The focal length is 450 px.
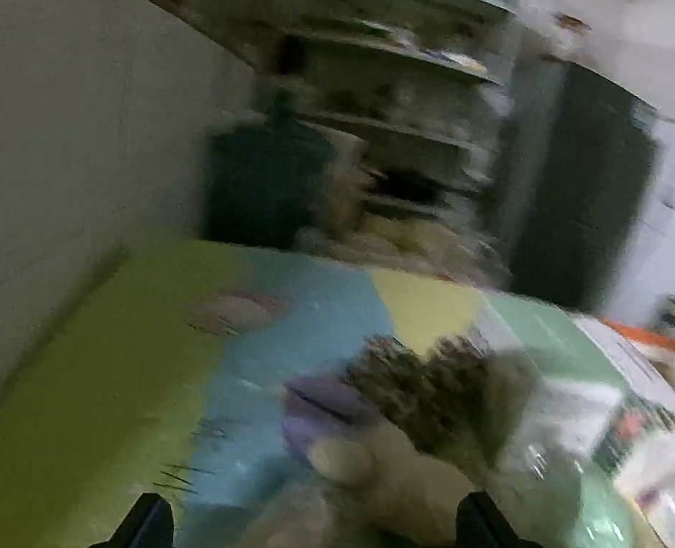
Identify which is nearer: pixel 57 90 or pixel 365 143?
pixel 57 90

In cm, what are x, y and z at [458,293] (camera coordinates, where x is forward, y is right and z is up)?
(44.0, 12.2, -1.7)

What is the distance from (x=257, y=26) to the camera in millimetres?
1665

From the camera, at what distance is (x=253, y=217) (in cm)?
96.0

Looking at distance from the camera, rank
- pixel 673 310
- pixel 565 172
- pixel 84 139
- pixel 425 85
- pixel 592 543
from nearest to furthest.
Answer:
pixel 592 543
pixel 84 139
pixel 673 310
pixel 565 172
pixel 425 85

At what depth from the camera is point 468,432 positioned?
23.5 cm

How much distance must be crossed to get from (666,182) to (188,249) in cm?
231.1

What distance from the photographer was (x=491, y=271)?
3.738 ft

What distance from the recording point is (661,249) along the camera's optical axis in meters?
1.779

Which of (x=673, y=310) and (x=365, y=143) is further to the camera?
(x=365, y=143)

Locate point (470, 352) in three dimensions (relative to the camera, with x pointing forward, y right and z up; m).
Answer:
(0.249, 0.078, -0.044)

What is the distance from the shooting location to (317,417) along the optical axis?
171 millimetres

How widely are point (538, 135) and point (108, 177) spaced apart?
74.80 inches

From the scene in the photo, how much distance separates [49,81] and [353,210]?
4.217ft

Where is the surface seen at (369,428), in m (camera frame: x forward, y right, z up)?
(0.168, 0.013, -0.061)

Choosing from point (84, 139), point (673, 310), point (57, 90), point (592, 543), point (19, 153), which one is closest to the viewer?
point (592, 543)

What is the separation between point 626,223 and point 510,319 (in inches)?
88.27

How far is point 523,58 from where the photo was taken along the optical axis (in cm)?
205.5

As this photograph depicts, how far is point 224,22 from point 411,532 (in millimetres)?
1491

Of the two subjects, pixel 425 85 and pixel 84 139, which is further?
pixel 425 85

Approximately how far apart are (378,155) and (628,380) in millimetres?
2021

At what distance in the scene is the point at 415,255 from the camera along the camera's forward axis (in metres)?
1.223

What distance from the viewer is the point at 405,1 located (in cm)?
193.7
